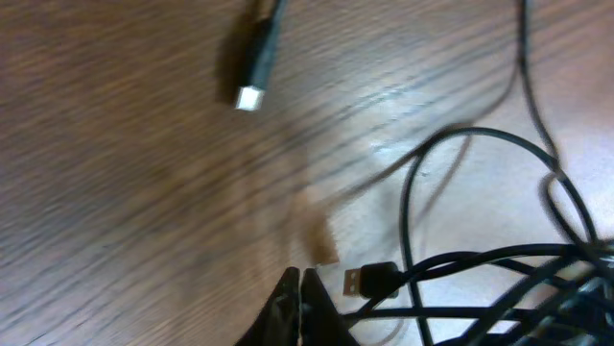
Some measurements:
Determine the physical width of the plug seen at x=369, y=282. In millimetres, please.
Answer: 16 mm.
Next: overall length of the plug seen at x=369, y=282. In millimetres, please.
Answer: 28 mm.
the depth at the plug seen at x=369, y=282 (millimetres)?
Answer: 155 mm.
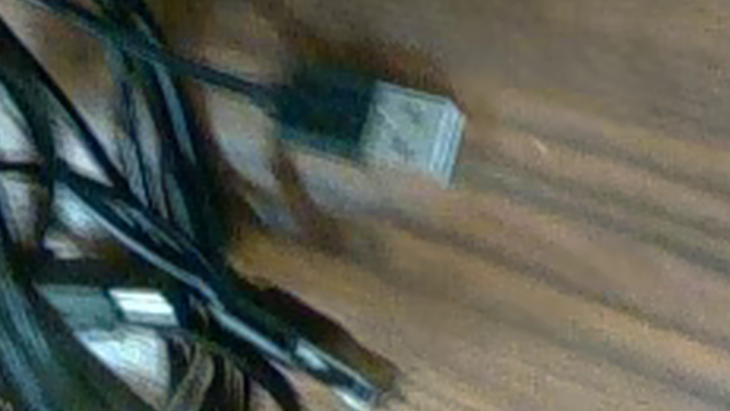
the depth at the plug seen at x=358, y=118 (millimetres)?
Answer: 177 mm.
